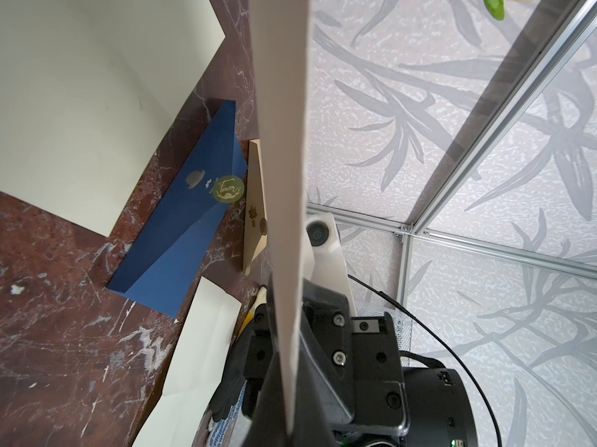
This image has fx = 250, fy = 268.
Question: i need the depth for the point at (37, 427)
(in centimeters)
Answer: Somewhere near 16.4 centimeters.

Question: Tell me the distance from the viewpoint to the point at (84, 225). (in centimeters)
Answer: It's roughly 16.7 centimeters from the lens.

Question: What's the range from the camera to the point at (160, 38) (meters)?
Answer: It's roughly 0.191 meters from the lens.

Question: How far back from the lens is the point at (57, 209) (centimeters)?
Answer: Approximately 14.8 centimeters.

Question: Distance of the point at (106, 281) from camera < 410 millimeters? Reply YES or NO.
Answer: YES

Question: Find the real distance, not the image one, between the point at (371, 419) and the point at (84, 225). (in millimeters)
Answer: It comes to 209 millimeters.

